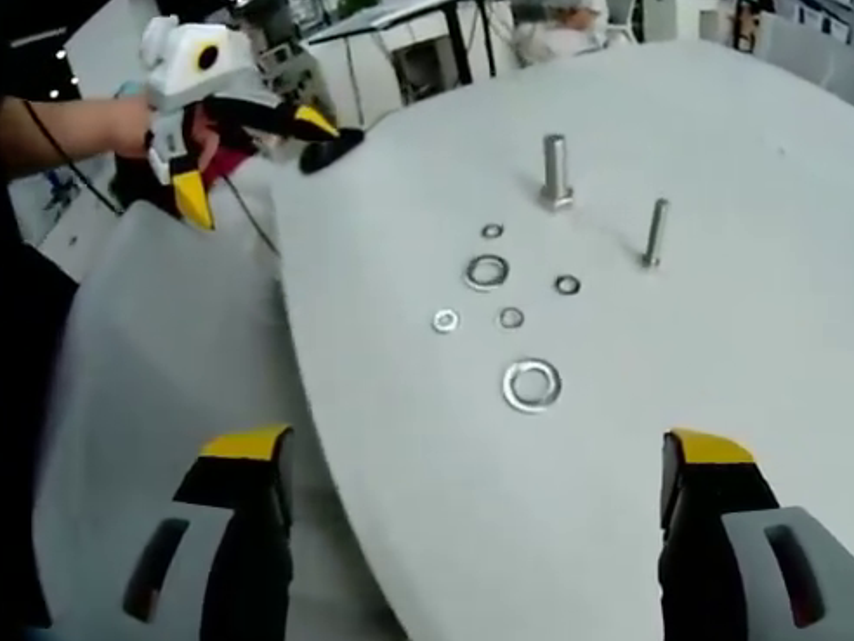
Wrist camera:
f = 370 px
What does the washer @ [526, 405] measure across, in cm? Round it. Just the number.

4

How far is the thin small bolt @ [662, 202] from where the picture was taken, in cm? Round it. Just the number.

21

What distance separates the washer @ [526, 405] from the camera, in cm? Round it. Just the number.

20

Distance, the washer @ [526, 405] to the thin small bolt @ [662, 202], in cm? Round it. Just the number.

15

